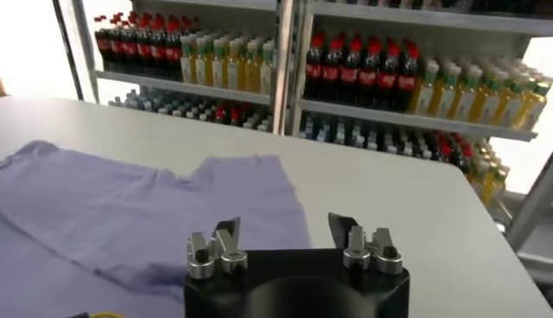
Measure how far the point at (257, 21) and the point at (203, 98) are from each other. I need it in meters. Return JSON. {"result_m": 0.47}
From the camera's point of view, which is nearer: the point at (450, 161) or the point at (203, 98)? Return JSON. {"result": "point at (450, 161)"}
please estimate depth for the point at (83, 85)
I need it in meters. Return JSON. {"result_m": 2.12}
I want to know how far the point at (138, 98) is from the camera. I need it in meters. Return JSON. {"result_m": 1.48}
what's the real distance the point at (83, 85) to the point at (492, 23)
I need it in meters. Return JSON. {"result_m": 2.46}
